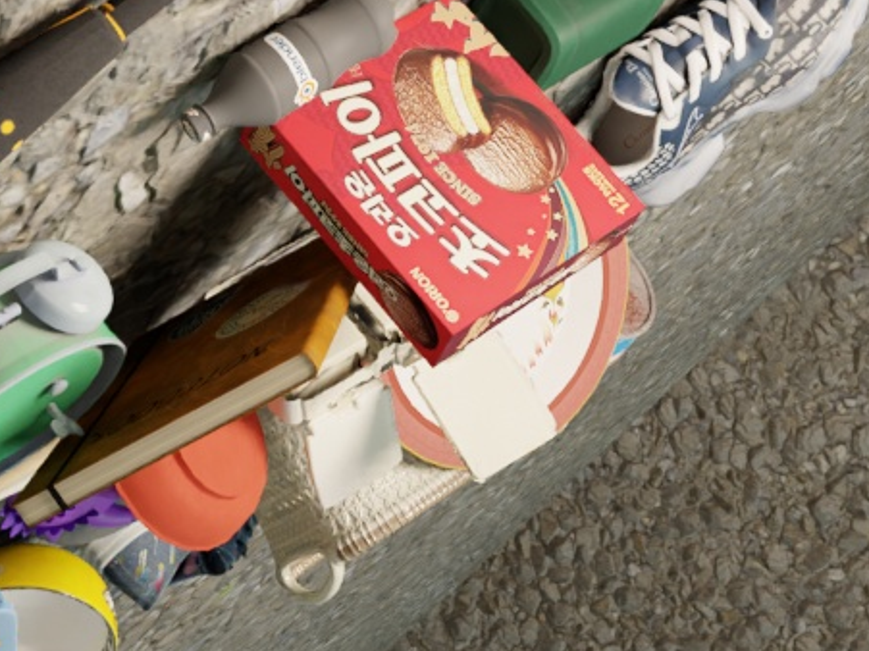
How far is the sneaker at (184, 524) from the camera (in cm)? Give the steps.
Opposite edges: (79, 546), (266, 451)
Physical size across the view ≈ 16.0 cm
Size in pixels = √((266 − 79)² + (546 − 451)²) = 210 px
Focal length ≈ 1770 px
Distance from the camera = focal length × physical size ÷ size in pixels = 1770 × 16.0 ÷ 210 = 134.9 cm
